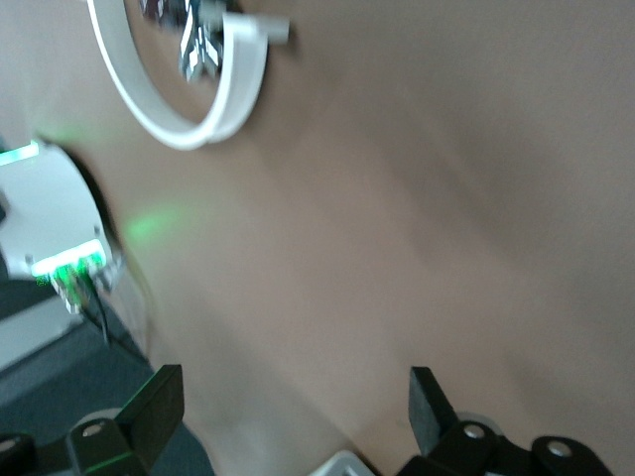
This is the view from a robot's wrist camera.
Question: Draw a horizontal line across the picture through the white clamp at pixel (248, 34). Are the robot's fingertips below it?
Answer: yes

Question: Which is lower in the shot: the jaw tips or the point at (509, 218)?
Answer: the jaw tips

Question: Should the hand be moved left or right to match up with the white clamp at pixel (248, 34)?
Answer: left

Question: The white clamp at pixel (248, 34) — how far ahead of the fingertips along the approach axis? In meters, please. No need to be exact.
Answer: 0.04

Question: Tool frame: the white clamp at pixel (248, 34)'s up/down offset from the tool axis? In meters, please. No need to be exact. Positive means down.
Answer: -0.16

